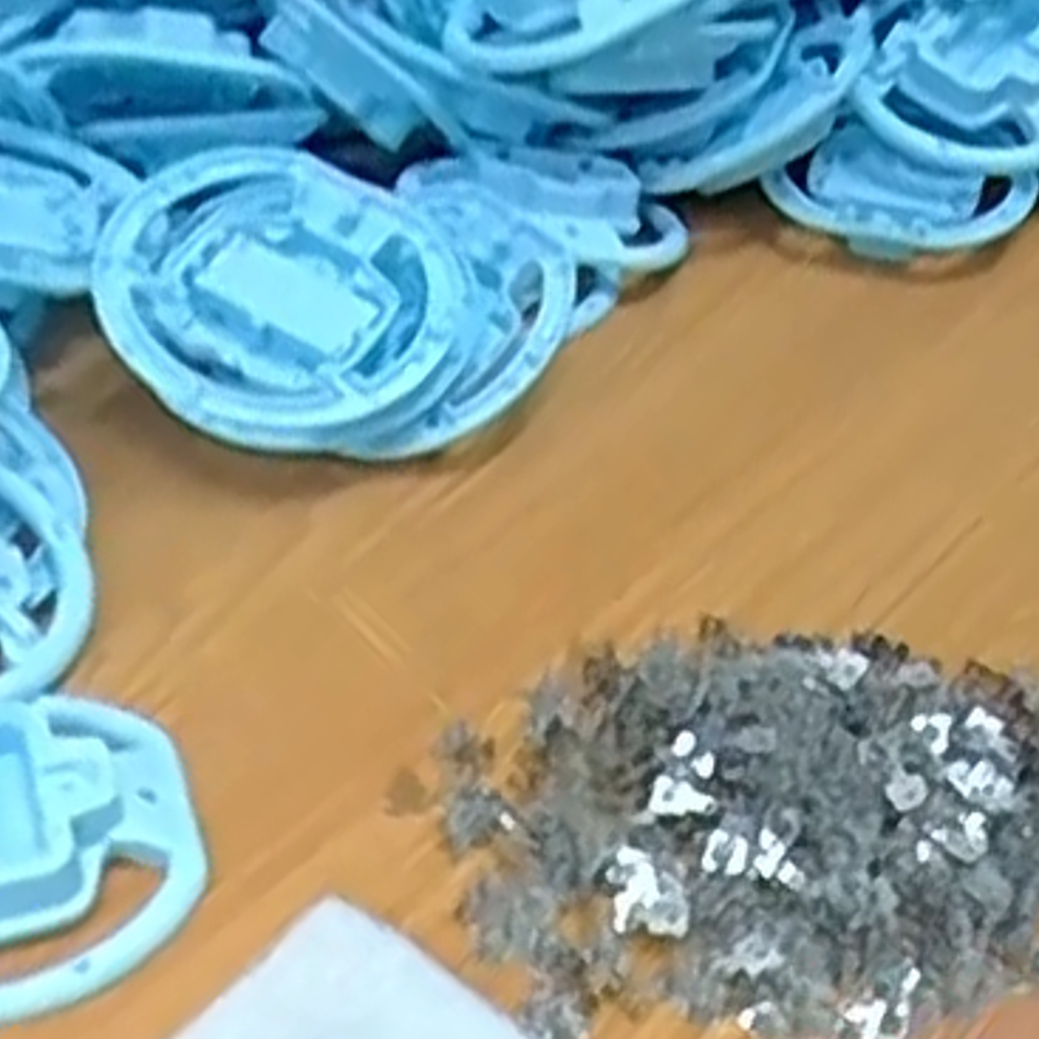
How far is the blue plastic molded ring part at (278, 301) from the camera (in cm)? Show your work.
Edge pixels: (88, 292), (467, 292)
Actual size ≈ 11.8 cm
Size in pixels = 467 − 88 = 379 px
Focal length ≈ 1760 px
Distance = focal length × actual size / size in pixels = 1760 × 11.8 / 379 = 54.8 cm
